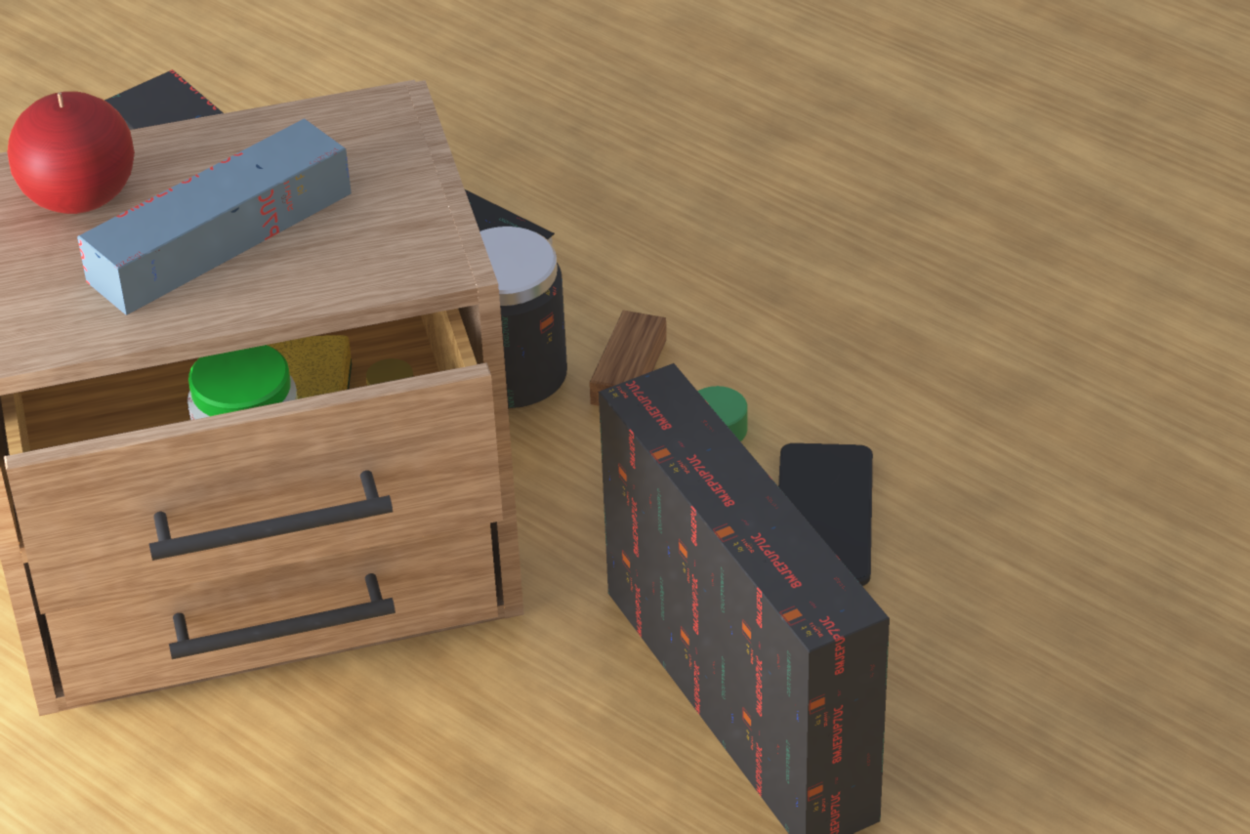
[INFO] camera depth of the box at [744, 605] (m): 1.83
[INFO] depth to the phone at [833, 497] (m): 2.13
[INFO] the block at [629, 351] distance from viewpoint (m): 2.23
[INFO] point [104, 763] distance to camera (m): 1.97
[INFO] the block at [629, 351] → point [757, 392] length (m): 0.10
[INFO] Distance (the box at [744, 605], point [586, 274]) (m): 0.56
[INFO] camera distance point [586, 274] minus point [795, 606] (m): 0.54
[INFO] distance camera to point [872, 819] (m): 1.91
